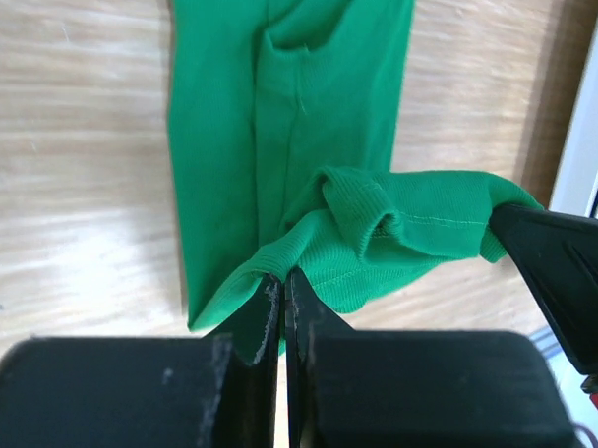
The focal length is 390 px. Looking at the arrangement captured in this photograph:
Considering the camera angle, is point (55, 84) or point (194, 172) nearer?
point (55, 84)

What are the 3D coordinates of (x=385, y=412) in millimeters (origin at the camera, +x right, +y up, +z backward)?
(7, -15, -30)

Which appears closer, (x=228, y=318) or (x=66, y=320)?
(x=228, y=318)

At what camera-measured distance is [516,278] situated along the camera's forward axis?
1.532 ft

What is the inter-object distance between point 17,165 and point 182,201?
0.258 feet

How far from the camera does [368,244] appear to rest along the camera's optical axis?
159 mm

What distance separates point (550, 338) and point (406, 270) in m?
0.534

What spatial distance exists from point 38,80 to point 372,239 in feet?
0.536

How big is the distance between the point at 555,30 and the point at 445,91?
0.488 ft

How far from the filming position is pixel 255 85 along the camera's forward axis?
8.47 inches

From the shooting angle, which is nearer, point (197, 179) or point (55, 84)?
point (55, 84)

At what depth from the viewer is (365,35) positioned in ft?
0.772

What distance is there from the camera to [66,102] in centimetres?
17.8

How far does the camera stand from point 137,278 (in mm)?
222

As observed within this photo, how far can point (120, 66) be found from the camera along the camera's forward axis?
185 millimetres

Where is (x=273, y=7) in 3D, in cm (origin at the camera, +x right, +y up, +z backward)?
(-1.3, 11.4, -20.2)

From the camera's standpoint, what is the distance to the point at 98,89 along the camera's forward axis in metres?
0.183

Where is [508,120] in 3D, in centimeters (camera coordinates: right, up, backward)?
(19.6, 9.7, -36.0)

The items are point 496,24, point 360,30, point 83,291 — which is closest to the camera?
point 83,291

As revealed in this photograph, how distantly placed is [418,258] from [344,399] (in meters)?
0.145

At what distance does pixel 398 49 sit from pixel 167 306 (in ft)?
0.740

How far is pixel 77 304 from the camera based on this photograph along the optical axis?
20.9 cm

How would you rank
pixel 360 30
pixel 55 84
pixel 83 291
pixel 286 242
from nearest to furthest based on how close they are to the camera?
pixel 286 242 → pixel 55 84 → pixel 83 291 → pixel 360 30
